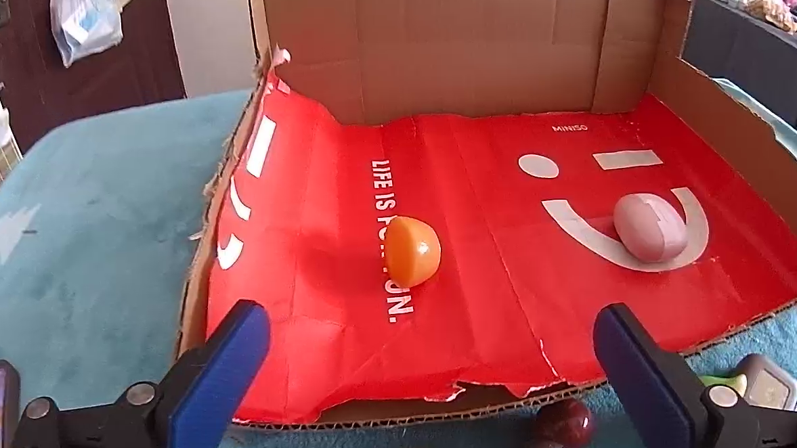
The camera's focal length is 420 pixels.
> check: width of the orange half-sphere at 412,244 < 7 cm? (yes/no)
yes
> Which of the cardboard box or the orange half-sphere at 412,244 is the shorter distance from the camera?
the orange half-sphere
